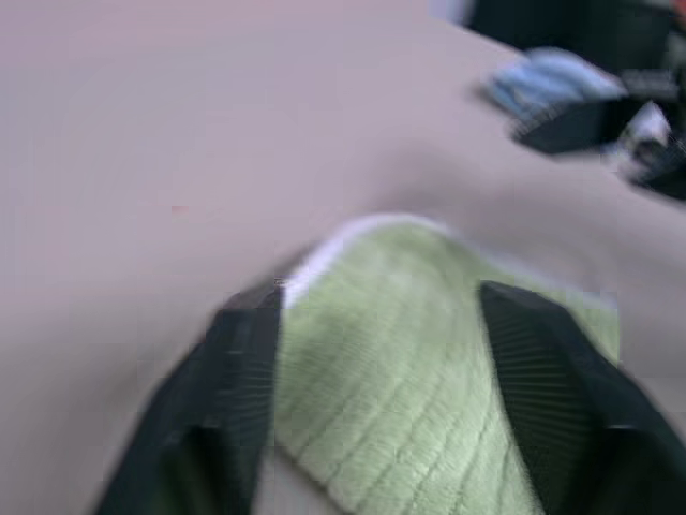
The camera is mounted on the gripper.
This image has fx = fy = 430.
[request] how far between the spot at pixel (661, 170) and the spot at pixel (238, 338)
[1] 35.4 centimetres
[2] 21.2 centimetres
[reply] [2] 21.2 centimetres
[request] Depth of the spot at pixel (238, 338) from the viewer?
[1] 7.1 centimetres
[2] 3.8 centimetres
[reply] [1] 7.1 centimetres
[request] How much farther off is the spot at pixel (373, 337) than the spot at pixel (222, 346)?
[1] 23.0 centimetres
[2] 11.8 centimetres
[reply] [2] 11.8 centimetres
